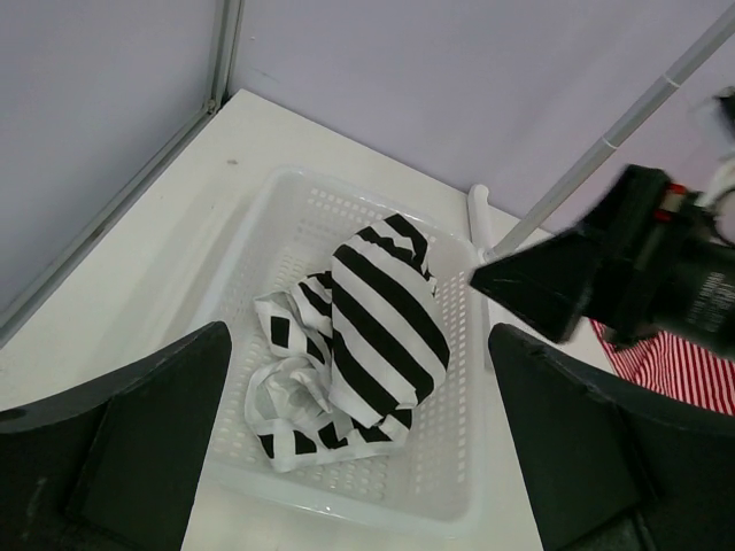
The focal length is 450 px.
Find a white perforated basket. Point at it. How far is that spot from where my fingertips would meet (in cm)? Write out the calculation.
Where the fingertips would meet: pixel (363, 337), depth ≈ 14.9 cm
White perforated basket: pixel (425, 488), depth ≈ 40.8 cm
Forward = object depth − fingertip depth = 40.8 − 14.9 = 25.9 cm
Right of the fingertips ≈ 5.3 cm
Down from the fingertips ≈ 17.2 cm
Total distance = √(forward² + right² + down²) = √(25.9² + 5.3² + 17.2²) = 31.5 cm
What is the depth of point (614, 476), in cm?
8.0
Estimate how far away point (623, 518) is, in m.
0.078
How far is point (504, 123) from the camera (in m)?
0.714
